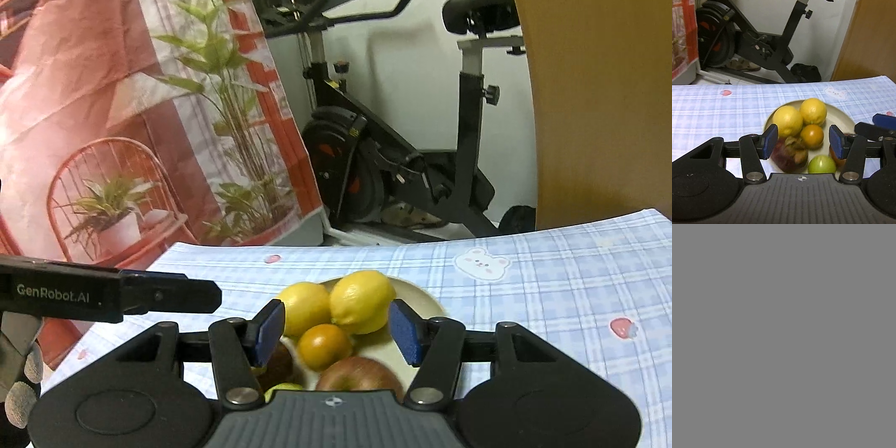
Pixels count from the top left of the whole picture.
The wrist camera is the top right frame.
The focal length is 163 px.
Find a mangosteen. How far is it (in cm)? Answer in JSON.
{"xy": [791, 154], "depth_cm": 21.5}
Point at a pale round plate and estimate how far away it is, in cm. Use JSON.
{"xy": [846, 119], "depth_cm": 33.4}
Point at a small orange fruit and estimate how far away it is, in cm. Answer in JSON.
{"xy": [812, 136], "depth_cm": 26.2}
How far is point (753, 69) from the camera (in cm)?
124.6
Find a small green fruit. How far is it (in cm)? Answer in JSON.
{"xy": [821, 164], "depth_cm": 21.9}
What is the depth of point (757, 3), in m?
1.06
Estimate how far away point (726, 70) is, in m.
1.15
